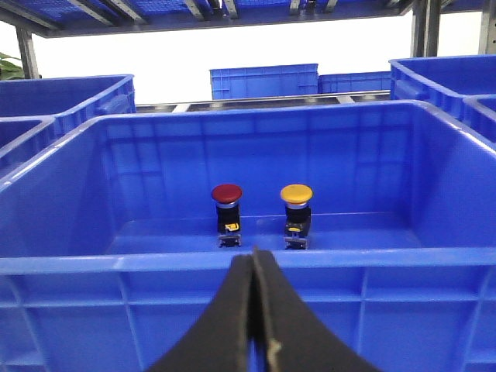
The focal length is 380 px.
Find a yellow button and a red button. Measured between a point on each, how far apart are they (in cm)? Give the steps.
Yellow button: at (296, 193), depth ≈ 45.8 cm
Red button: at (226, 194), depth ≈ 47.2 cm
Offset in the image plane ≈ 8.5 cm
Depth offset = 47.2 - 45.8 = 1.4 cm
Total distance = √(offset in the image plane² + depth offset²) = √(8.5² + 1.4²) = 8.6 cm
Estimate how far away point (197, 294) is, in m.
0.23
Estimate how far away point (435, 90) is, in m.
0.55
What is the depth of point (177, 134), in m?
0.51
